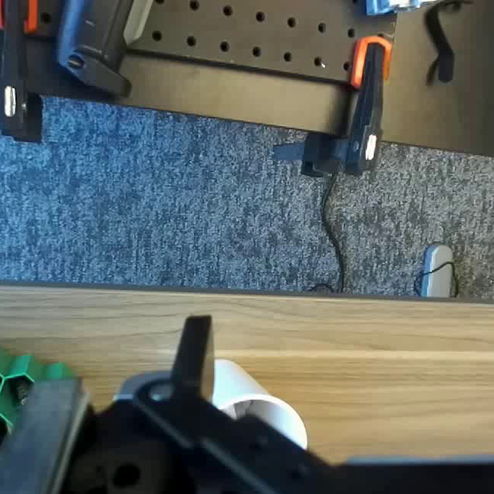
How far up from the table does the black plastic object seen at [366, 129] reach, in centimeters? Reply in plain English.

It's 7.0 cm tall.

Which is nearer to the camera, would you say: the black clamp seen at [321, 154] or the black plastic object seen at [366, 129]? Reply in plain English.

The black plastic object is closer.

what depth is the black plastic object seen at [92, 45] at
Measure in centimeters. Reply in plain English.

Looks like 37.6 cm.

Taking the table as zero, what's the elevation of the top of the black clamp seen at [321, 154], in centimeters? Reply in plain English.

Its top is 7.0 cm up.

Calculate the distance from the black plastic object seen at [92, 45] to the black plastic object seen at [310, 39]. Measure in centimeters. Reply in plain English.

16.3 cm

